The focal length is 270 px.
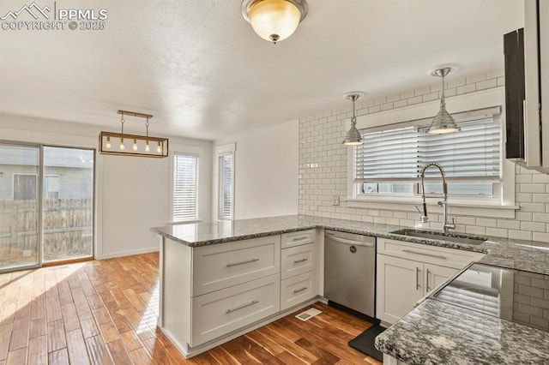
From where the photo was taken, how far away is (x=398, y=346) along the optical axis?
677mm

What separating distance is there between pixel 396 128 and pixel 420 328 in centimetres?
272

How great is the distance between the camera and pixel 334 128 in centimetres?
368

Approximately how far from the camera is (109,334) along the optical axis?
239 centimetres

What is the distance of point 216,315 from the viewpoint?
219 centimetres

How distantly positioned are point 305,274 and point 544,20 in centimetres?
278

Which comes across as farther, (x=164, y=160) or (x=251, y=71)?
(x=164, y=160)

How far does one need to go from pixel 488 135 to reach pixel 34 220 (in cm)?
616

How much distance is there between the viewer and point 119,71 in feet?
8.08

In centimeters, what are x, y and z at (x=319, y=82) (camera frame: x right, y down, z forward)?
(46, -101, 275)

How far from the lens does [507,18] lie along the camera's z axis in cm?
167

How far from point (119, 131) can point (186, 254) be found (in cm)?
397

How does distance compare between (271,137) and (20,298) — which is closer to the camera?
(20,298)

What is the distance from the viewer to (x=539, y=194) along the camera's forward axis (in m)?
2.19

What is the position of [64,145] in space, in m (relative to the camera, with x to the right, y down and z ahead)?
(-3.49, -0.62, 4.51)

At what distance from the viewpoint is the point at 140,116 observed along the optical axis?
399 cm

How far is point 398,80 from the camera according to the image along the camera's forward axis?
2.65 meters

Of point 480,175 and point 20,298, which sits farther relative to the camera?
point 20,298

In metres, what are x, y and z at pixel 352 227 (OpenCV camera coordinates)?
(0.81, 0.47, 2.84)

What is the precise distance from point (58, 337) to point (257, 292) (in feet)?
5.76

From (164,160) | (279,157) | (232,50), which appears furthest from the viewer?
(164,160)

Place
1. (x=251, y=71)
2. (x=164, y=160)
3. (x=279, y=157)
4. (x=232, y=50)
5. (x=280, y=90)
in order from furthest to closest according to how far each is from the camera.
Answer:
(x=164, y=160) > (x=279, y=157) > (x=280, y=90) > (x=251, y=71) > (x=232, y=50)

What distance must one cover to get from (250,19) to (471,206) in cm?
247
